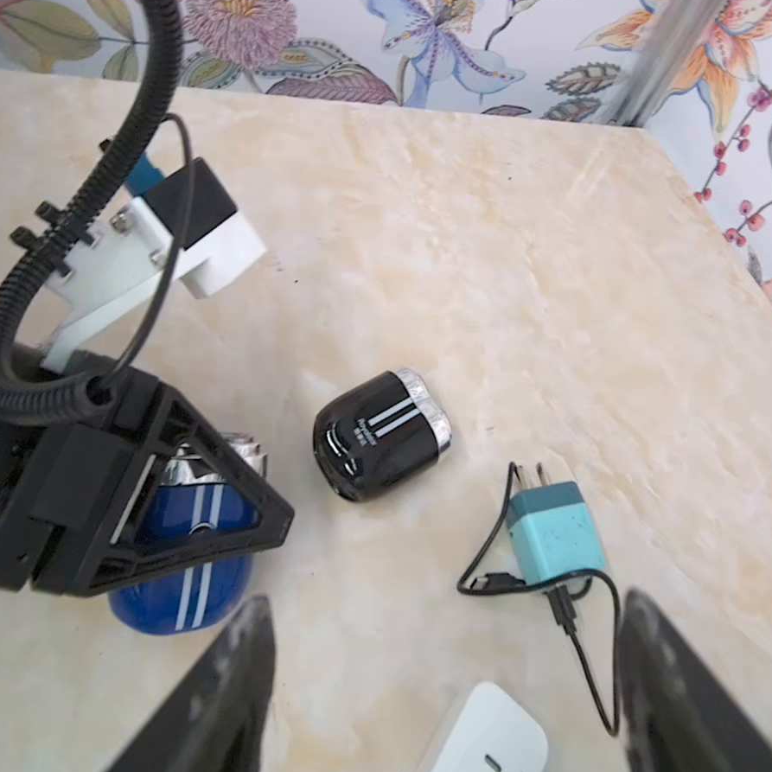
If you cut the photo in half but wanted to keep the teal adapter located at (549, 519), which half would you keep, left or right?
right
To make the centring error on the teal adapter worse, should the camera be rotated left or right?
left
If a loop walks image rows from top to bottom, which of the white power strip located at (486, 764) or the teal adapter does it hit first?
the teal adapter
